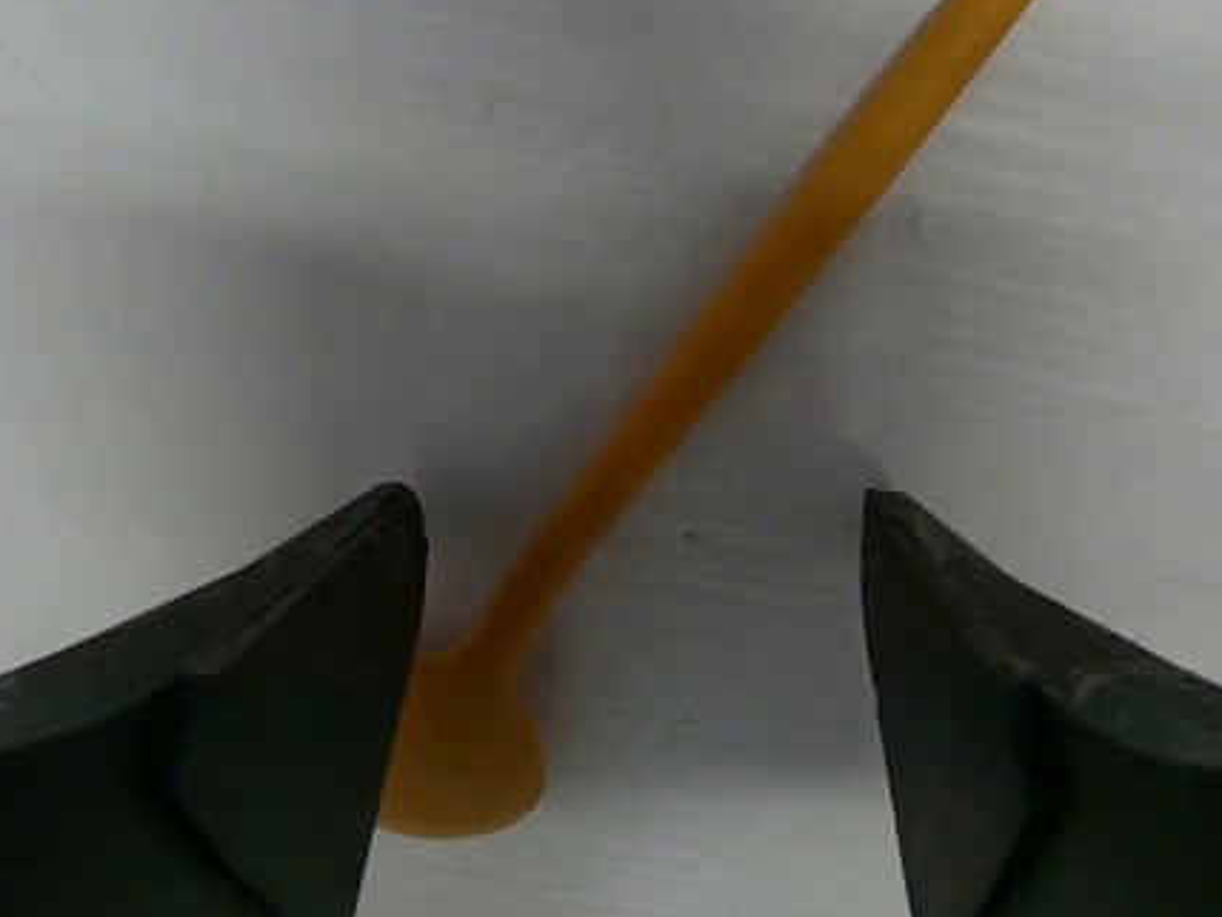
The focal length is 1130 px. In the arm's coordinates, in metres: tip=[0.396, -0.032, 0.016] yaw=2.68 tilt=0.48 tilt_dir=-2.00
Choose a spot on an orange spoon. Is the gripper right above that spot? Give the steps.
Orange spoon: at (758, 292)
Going straight down, the gripper lands at: (639, 501)
Gap right in the image ≈ 0.015 m
Gap up in the image ≈ 0.031 m
Image right, in the arm's axes = (cos(yaw), sin(yaw)) = (cos(2.68), sin(2.68)) = (-0.895, 0.445)
Image up, in the arm's axes = (-sin(yaw), cos(yaw)) = (-0.445, -0.895)
Move = gap right · image right + gap up · image up = 0.015 · (-0.895, 0.445) + 0.031 · (-0.445, -0.895) = (-0.027, -0.021) m
Target = tip + move = (0.396, -0.032) + (-0.027, -0.021) = (0.369, -0.053) m
Length of the move = √((-0.027)² + (-0.021)²) = 0.034 m
Lined up (within 0.02 m)? 0.034 ≥ 0.02, so no
